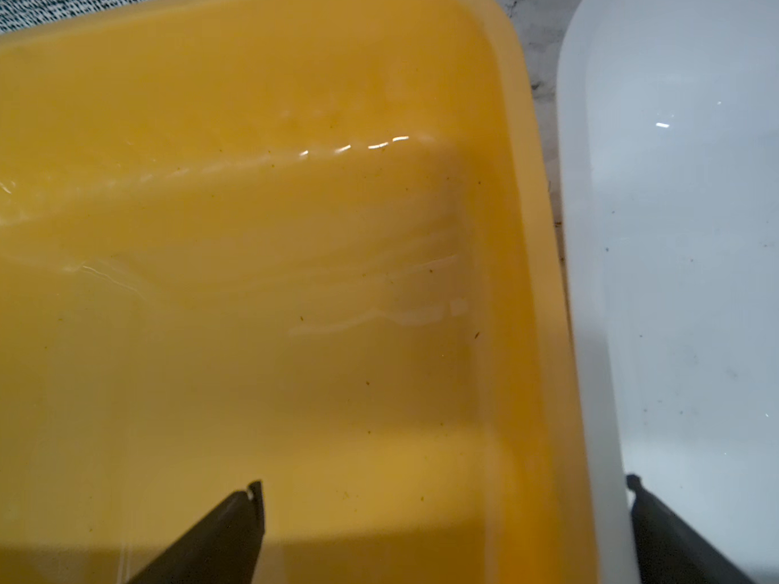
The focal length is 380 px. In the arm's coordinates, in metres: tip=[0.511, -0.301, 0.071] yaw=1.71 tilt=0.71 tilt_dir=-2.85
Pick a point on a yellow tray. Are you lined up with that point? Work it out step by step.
Yellow tray: at (217, 274)
Spot straight below the gripper: (450, 465)
Error right in the picture ≈ -0.109 m
Error up in the picture ≈ 0.076 m
Picture right, in the arm's axes = (cos(yaw), sin(yaw)) = (cos(1.71), sin(1.71)) = (-0.139, 0.990)
Picture up, in the arm's axes = (-sin(yaw), cos(yaw)) = (-0.990, -0.139)
Move = error right × picture right + error up × picture up = -0.109 × (-0.139, 0.990) + 0.076 × (-0.990, -0.139) = (-0.060, -0.118) m
Target = tip + move = (0.511, -0.301) + (-0.060, -0.118) = (0.451, -0.419) m
Distance to move = √((-0.060)² + (-0.118)²) = 0.132 m
Lined up (within 0.02 m)? 0.132 ≥ 0.02, so no
